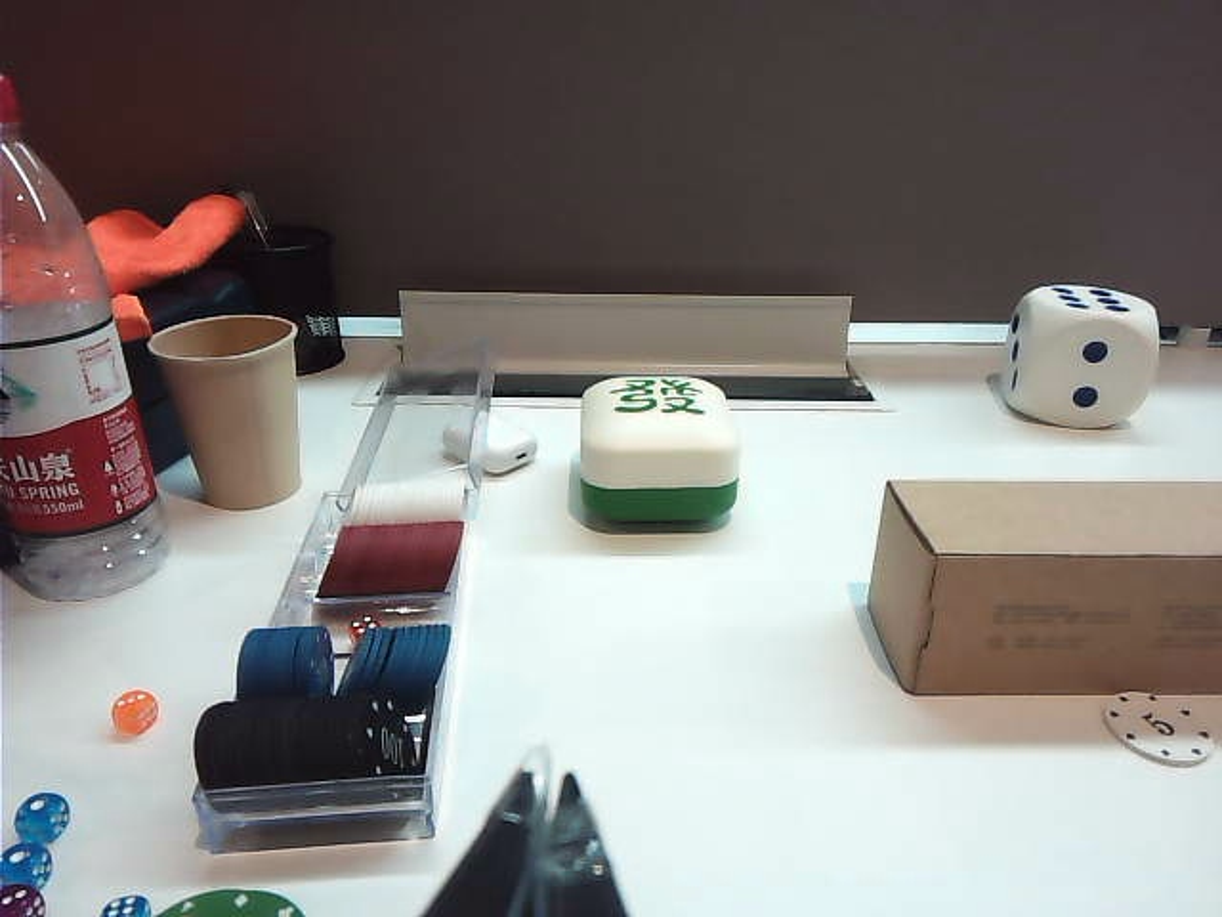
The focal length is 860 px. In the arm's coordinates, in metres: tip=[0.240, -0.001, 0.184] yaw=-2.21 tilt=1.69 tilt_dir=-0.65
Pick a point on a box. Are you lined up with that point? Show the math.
Box: pixel (1049, 583)
Going straight down, the gripper lands: below the image
Gap right in the image ~ 0.170 m
Gap up in the image ~ 0.221 m
Image right, in the arm's axes = (cos(yaw), sin(yaw)) = (cos(-2.21), sin(-2.21)) = (-0.597, -0.803)
Image up, in the arm's axes = (-sin(yaw), cos(yaw)) = (0.803, -0.597)
Move = gap right * image right + gap up * image up = 0.170 * (-0.597, -0.803) + 0.221 * (0.803, -0.597) = (0.076, -0.268) m
New position = tip + move = (0.240, -0.001) + (0.076, -0.268) = (0.316, -0.269) m
Length of the move = sqrt(0.076**2 + (-0.268)**2) = 0.279 m
Lined up (within 0.02 m)? 0.279 >= 0.02, so no
